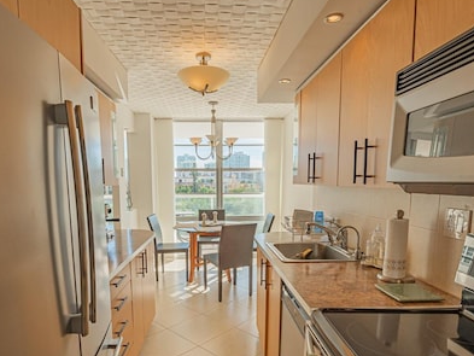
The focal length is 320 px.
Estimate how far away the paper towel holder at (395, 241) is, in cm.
150.8
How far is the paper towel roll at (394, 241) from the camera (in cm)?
149.5
